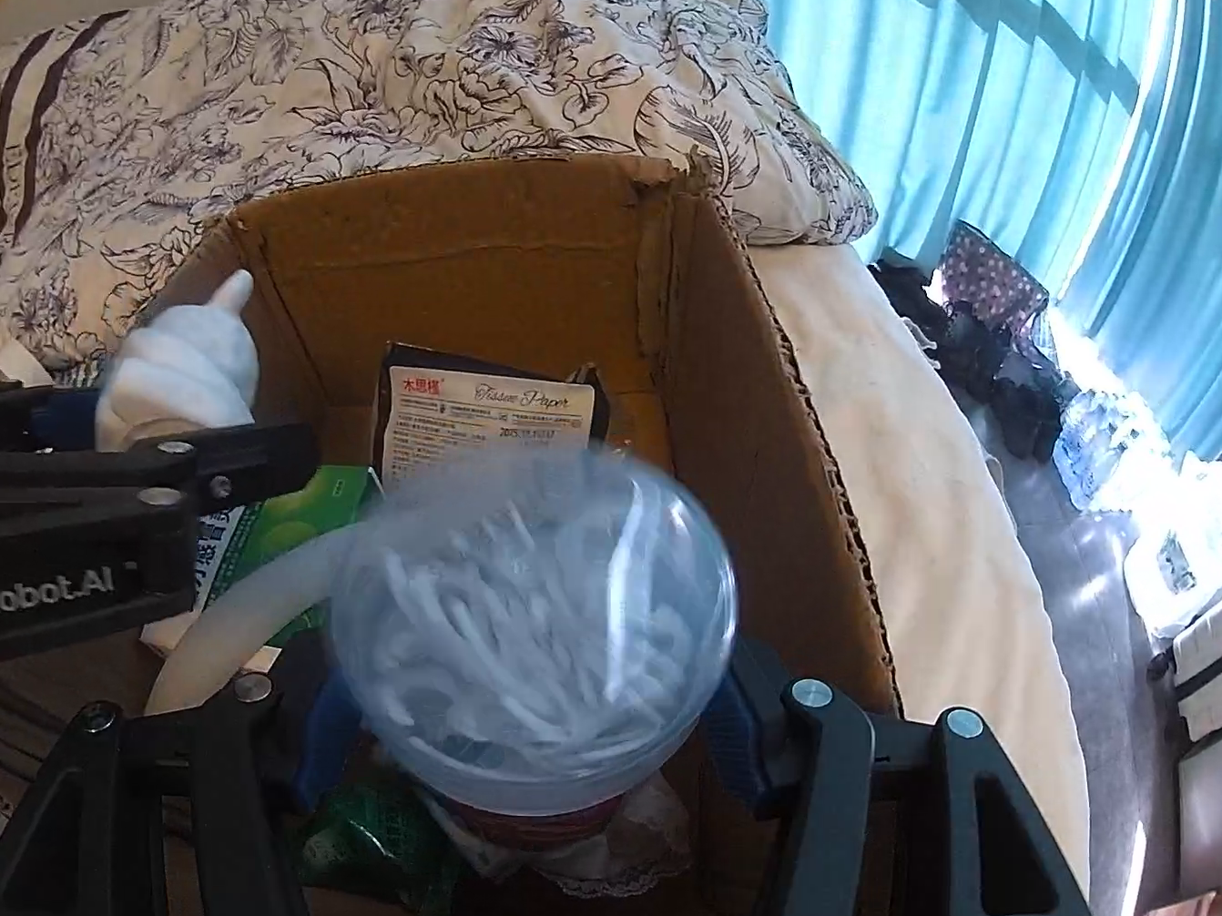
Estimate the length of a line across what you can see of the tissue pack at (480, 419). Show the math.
True span: about 10.5 cm
Edges: (376, 410), (604, 431)
Apparent span = sqrt((604 - 376)^2 + (431 - 410)^2) = 229 px
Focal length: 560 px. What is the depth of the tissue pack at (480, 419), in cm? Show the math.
Distance from the camera = focal length * true span / apparent span = 560 * 10.5 / 229 = 25.7 cm
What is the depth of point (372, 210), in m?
0.231
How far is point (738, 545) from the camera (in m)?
0.170
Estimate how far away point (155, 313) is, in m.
0.184
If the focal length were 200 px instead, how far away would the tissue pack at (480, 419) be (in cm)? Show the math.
Distance from the camera = focal length * true span / apparent span = 200 * 10.5 / 229 = 9.2 cm
